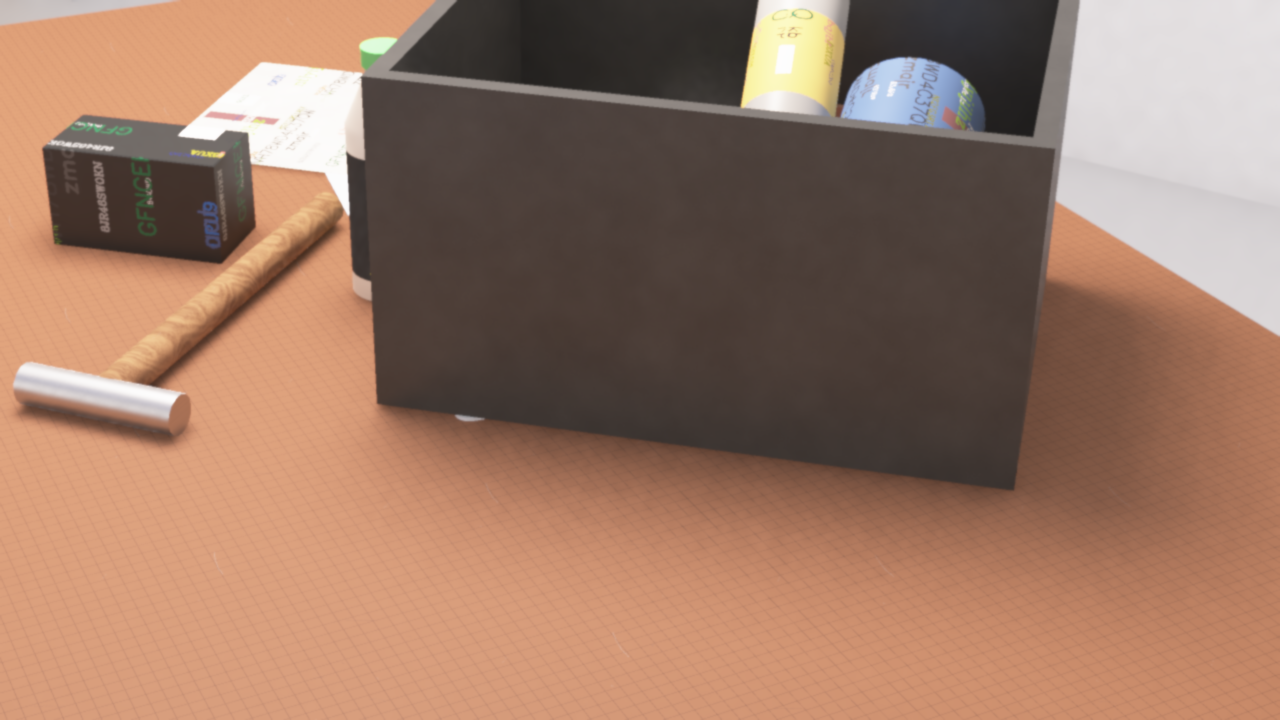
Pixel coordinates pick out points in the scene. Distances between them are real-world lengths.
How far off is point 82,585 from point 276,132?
64.3 centimetres

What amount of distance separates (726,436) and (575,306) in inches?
4.80

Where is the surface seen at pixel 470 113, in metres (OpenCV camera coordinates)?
(-0.098, -0.143, 1.218)

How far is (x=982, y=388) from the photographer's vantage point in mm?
1224

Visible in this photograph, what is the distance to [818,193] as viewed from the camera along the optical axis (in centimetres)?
119.0

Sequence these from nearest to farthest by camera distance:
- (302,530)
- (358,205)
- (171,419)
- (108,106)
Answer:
(302,530)
(171,419)
(358,205)
(108,106)

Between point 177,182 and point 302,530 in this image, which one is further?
point 177,182

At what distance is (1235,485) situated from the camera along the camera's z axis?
126.4cm

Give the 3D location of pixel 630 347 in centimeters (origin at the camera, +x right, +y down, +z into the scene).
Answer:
(-0.6, -0.8, 126.6)

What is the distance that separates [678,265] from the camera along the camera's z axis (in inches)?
48.53

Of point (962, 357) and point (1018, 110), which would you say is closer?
point (962, 357)

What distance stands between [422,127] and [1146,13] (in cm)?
294.7

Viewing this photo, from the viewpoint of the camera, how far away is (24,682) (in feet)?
3.528

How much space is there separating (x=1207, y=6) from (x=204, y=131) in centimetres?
274.4

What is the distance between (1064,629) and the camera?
113.2 cm

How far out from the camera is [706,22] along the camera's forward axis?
146.5cm

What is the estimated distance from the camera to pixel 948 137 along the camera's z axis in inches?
45.54
